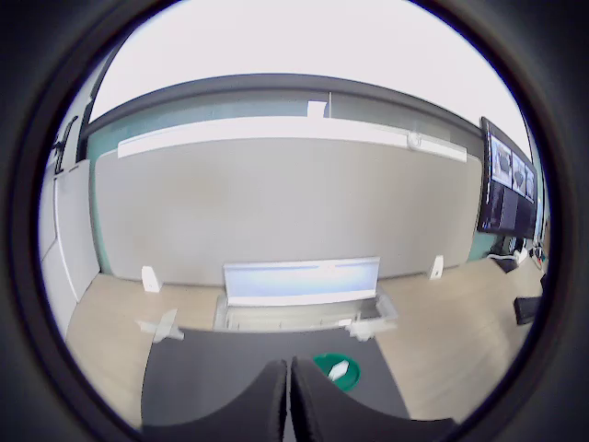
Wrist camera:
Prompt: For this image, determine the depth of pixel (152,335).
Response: 352 mm

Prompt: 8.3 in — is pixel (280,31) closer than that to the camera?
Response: no

